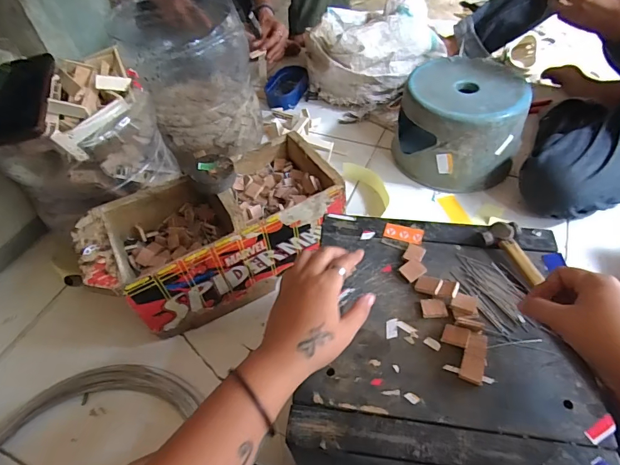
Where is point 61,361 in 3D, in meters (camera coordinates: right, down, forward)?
(-0.388, 0.202, 0.627)

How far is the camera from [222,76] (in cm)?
71.1

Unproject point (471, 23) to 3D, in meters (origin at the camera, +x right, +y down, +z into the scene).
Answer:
(0.474, -0.616, 1.181)

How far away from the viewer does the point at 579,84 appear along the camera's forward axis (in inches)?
39.57

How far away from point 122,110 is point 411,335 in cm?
49.2

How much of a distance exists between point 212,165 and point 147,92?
20.5cm

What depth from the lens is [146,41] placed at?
825 millimetres

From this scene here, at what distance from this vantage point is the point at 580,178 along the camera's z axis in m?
0.663

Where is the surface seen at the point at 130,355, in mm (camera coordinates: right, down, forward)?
(-280, 192, 627)

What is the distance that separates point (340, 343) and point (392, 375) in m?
0.075

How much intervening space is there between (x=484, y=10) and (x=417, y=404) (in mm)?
1218

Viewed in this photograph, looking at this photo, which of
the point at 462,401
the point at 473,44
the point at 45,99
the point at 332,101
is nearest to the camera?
the point at 462,401

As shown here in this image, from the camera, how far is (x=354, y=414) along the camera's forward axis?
0.366m

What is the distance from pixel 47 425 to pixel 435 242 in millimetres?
586

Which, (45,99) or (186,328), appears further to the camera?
(186,328)

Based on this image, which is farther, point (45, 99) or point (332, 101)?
point (332, 101)

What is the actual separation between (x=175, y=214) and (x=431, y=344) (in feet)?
1.505

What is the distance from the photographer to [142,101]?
0.619m

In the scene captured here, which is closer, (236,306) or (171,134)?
(236,306)

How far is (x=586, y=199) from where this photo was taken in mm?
687

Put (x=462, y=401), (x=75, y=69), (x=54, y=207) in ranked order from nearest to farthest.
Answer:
(x=462, y=401) < (x=75, y=69) < (x=54, y=207)

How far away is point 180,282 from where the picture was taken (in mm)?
555

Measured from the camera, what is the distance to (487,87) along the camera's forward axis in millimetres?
763
